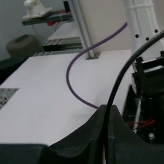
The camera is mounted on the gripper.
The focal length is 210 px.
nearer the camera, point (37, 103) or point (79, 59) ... point (37, 103)
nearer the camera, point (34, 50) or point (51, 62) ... point (51, 62)
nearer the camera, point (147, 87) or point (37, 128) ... point (147, 87)
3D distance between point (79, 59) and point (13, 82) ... 0.25 metres
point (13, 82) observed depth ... 0.78 metres
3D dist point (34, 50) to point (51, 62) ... 1.74 metres
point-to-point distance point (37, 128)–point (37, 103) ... 0.10 metres
